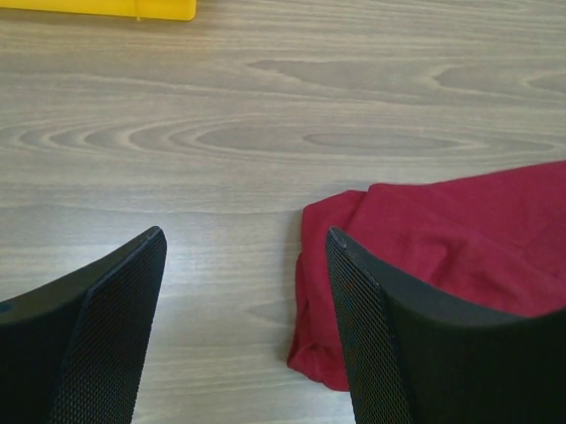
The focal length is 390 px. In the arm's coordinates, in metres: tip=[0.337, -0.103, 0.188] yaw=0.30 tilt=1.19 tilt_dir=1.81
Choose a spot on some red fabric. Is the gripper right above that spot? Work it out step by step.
Red fabric: pixel (482, 248)
Spot straight below the gripper: (218, 278)
Offset right in the picture ~ 0.189 m
Offset up in the picture ~ 0.019 m
Picture right, in the arm's axes = (cos(yaw), sin(yaw)) = (cos(0.30), sin(0.30)) = (0.955, 0.296)
Picture up, in the arm's axes = (-sin(yaw), cos(yaw)) = (-0.296, 0.955)
Move = offset right * picture right + offset up * picture up = 0.189 * (0.955, 0.296) + 0.019 * (-0.296, 0.955) = (0.175, 0.074) m
Target = tip + move = (0.337, -0.103) + (0.175, 0.074) = (0.512, -0.029) m
Distance to move = sqrt(0.175**2 + 0.074**2) = 0.190 m
Lined up (within 0.02 m)? 0.190 >= 0.02, so no
